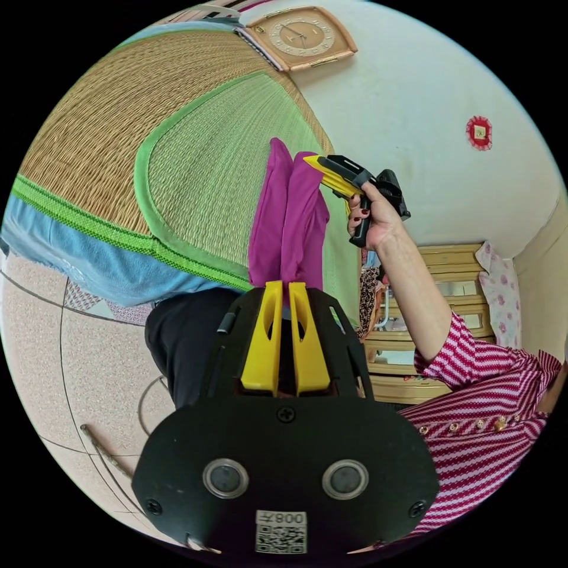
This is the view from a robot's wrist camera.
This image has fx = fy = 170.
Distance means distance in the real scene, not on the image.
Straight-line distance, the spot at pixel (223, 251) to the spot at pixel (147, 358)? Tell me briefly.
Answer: ~857 mm
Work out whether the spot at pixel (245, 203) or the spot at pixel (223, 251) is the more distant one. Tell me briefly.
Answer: Looks like the spot at pixel (245, 203).
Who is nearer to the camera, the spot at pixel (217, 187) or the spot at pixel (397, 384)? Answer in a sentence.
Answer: It's the spot at pixel (217, 187).
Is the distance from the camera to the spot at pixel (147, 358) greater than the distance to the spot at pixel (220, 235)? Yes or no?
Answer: Yes.
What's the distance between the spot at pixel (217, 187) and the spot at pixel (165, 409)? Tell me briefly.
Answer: Somewhere around 1107 mm.
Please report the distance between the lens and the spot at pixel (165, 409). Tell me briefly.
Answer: Maybe 641 mm.
